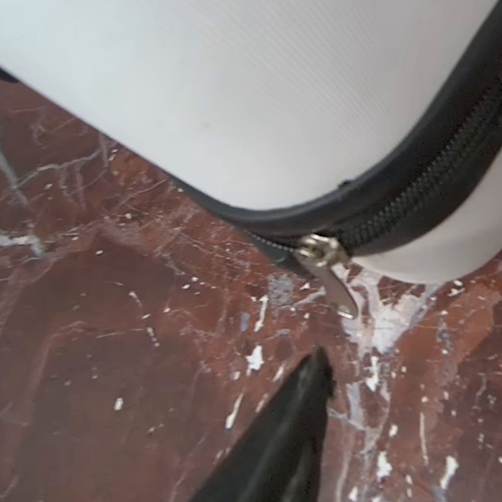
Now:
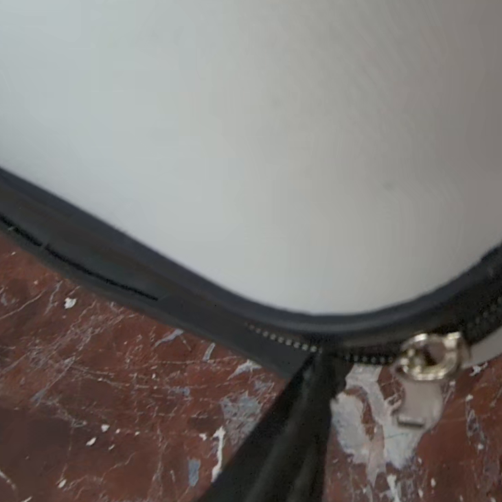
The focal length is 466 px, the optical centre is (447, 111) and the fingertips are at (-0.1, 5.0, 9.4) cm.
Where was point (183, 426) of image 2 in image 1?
[241, 289]
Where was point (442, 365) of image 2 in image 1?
[326, 259]
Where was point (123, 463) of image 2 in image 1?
[203, 305]
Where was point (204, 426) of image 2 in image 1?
[255, 292]
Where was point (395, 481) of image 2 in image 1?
[376, 361]
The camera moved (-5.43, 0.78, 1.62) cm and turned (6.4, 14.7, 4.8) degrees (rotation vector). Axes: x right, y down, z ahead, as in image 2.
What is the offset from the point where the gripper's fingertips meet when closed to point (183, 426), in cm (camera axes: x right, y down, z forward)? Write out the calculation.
Match in image 1: (241, 289)
Lens distortion: small
Without the rotation = (241, 289) rotated by (-6.4, -14.7, -4.8) degrees = (80, 416)
Parallax in x = 80 - 183 = -103 px
Pixels from centre = 80 - 447 = -367 px
Depth = (focal length * move right - pixels from centre * move ahead) / parallax = (466 * (-5.43) - (-367) * 1.62) / (-103) = (-2530.38 - (-594.54)) / (-103) = -1935.84 / (-103) = 18.8 cm
Right of the camera ≈ -10.7 cm
Down from the camera ≈ 11.9 cm
Offset = (right, down, depth) - fingertips = (-10.7, 11.9, 18.8) - (-0.1, 5.0, 9.4) = (-10.6, 6.9, 9.4) cm
Between the fingers? no
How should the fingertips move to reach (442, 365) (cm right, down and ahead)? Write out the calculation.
Match in image 1: (326, 259)
Lens distortion: small
Without the rotation = (326, 259) rotated by (-6.4, -14.7, -4.8) degrees = (194, 356)
Parallax in x = 194 - 442 = -248 px
Pixels from centre = 194 - 447 = -253 px
Depth = (focal length * move right - pixels from centre * move ahead) / parallax = (466 * (-5.43) - (-253) * 1.62) / (-248) = (-2530.38 - (-409.86)) / (-248) = -2120.52 / (-248) = 8.6 cm
Right of the camera ≈ -0.1 cm
Down from the camera ≈ 4.3 cm
Offset = (right, down, depth) - fingertips = (-0.1, 4.3, 8.6) - (-0.1, 5.0, 9.4) = (0.0, -0.7, -0.8) cm
Between the fingers? maybe
